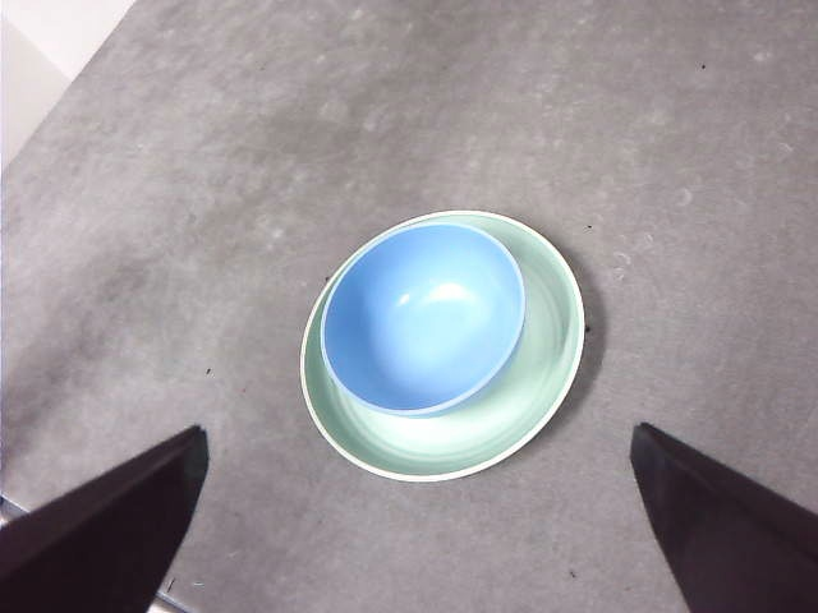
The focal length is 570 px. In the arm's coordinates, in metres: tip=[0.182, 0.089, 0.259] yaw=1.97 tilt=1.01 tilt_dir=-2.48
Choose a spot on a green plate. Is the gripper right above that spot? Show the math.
Green plate: pixel (455, 443)
Spot straight below the gripper: (589, 592)
Offset right in the image ≈ -0.070 m
Offset up in the image ≈ 0.087 m
Image right, in the arm's axes = (cos(yaw), sin(yaw)) = (cos(1.97), sin(1.97)) = (-0.389, 0.921)
Image up, in the arm's axes = (-sin(yaw), cos(yaw)) = (-0.921, -0.389)
Move = offset right × image right + offset up × image up = -0.070 × (-0.389, 0.921) + 0.087 × (-0.921, -0.389) = (-0.053, -0.098) m
Target = tip + move = (0.182, 0.089) + (-0.053, -0.098) = (0.129, -0.009) m
Distance to move = √((-0.053)² + (-0.098)²) = 0.111 m
Lined up (within 0.02 m)? 0.111 ≥ 0.02, so no
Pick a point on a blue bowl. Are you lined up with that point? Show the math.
Blue bowl: pixel (424, 313)
Spot straight below the gripper: (589, 592)
Offset right in the image ≈ -0.087 m
Offset up in the image ≈ 0.187 m
Image right, in the arm's axes = (cos(yaw), sin(yaw)) = (cos(1.97), sin(1.97)) = (-0.389, 0.921)
Image up, in the arm's axes = (-sin(yaw), cos(yaw)) = (-0.921, -0.389)
Move = offset right × image right + offset up × image up = -0.087 × (-0.389, 0.921) + 0.187 × (-0.921, -0.389) = (-0.138, -0.153) m
Target = tip + move = (0.182, 0.089) + (-0.138, -0.153) = (0.044, -0.064) m
Distance to move = √((-0.138)² + (-0.153)²) = 0.206 m
Lined up (within 0.02 m)? 0.206 ≥ 0.02, so no
